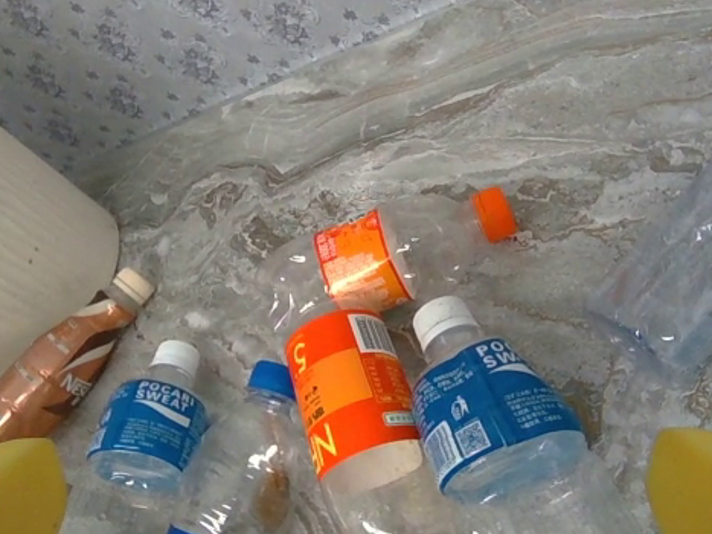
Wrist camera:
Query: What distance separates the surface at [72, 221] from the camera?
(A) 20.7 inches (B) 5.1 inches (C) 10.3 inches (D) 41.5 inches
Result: (A)
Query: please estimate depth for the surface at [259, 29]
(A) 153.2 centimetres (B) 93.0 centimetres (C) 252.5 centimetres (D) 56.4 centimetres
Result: (D)
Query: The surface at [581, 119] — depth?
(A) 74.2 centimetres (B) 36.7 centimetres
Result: (B)
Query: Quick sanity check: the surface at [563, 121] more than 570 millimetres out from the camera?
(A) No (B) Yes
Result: (A)
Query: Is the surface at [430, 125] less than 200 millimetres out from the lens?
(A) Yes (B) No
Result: (B)
